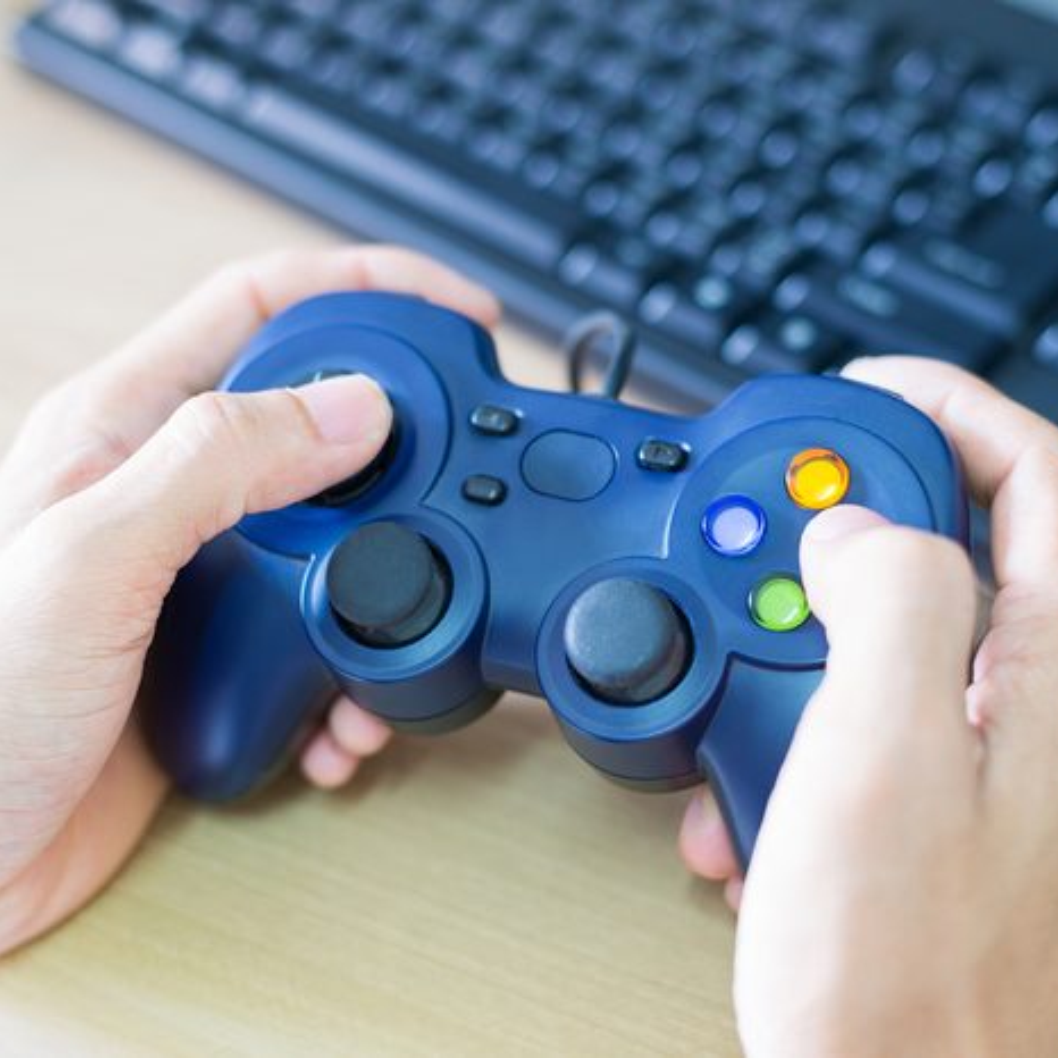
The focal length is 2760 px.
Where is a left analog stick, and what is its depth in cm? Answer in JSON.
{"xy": [387, 584], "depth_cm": 48.7}
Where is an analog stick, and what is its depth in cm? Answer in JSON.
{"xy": [627, 641], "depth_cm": 47.4}
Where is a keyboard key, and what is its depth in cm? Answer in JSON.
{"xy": [416, 178], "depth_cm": 60.3}
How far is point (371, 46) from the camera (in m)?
0.630
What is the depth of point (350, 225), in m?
0.607
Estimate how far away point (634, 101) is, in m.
0.613
